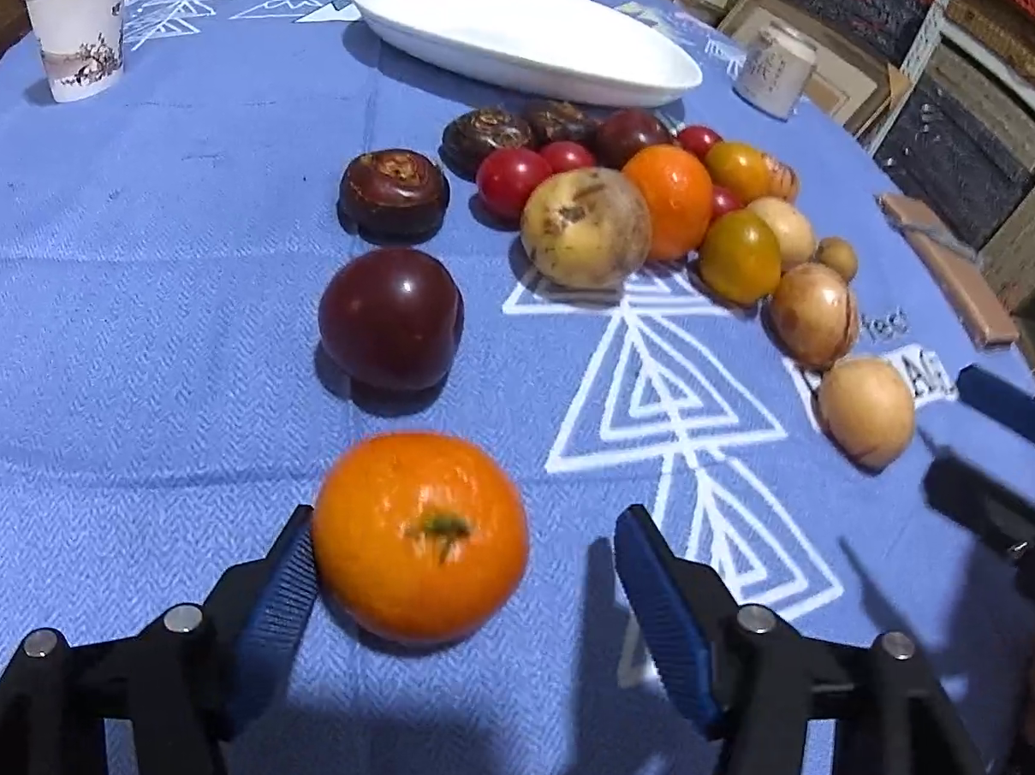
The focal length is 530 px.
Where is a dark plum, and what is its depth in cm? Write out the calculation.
Pixel: (389, 320)
Opposite edges: (376, 391), (403, 247)
Span in the image = √((403 - 376)² + (391 - 247)²) = 147 px
Real span ≈ 3.8 cm
Depth = focal length × real span / span in the image = 530 × 3.8 / 147 = 13.7 cm
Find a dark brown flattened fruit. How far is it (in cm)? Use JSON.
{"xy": [394, 195], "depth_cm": 17.6}
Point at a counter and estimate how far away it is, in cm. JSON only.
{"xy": [50, 350], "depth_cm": 13.1}
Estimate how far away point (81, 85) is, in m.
0.220
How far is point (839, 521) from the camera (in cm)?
14.8
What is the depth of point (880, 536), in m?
0.147
